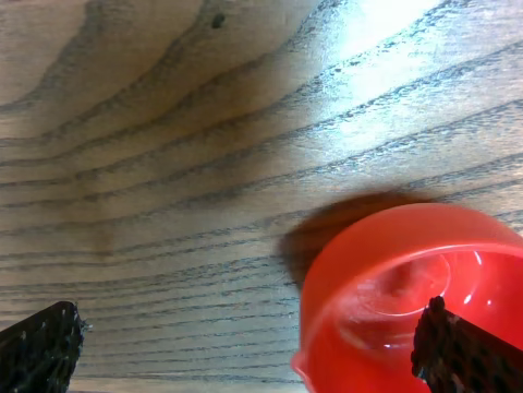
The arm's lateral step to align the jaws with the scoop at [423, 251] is 3.6 cm right.
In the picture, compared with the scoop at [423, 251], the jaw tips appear lower.
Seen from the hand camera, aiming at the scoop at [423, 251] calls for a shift up.
